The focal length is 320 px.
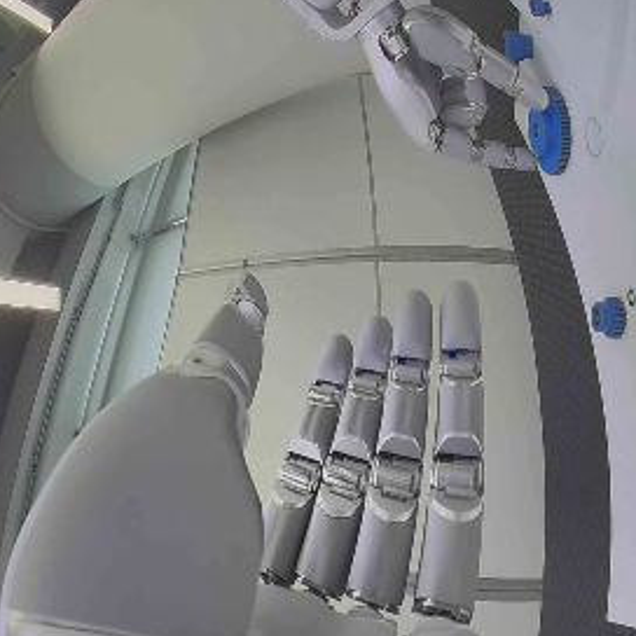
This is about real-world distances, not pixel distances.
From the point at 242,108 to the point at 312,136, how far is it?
326 millimetres

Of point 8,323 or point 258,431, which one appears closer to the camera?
point 258,431

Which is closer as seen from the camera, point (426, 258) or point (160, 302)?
point (426, 258)

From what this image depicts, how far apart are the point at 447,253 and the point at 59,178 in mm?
1789

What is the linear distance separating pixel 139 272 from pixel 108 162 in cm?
71.5

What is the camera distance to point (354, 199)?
123.4 cm

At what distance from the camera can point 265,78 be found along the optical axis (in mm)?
1208

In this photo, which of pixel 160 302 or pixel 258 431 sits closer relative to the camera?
pixel 258 431

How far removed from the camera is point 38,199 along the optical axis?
1.255 meters

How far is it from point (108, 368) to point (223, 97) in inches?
55.52

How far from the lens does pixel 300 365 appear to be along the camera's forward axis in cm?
102.8

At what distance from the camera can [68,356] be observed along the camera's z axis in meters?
1.428

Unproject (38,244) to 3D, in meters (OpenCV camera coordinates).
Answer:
(-1.603, -0.452, 1.382)

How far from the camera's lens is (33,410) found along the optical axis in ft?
3.653

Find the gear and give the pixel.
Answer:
(550, 127)

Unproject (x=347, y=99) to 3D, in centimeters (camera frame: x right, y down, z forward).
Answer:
(17.9, -85.1, 147.0)

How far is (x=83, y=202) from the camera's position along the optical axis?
1.422m

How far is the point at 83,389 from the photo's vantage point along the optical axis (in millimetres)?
1514
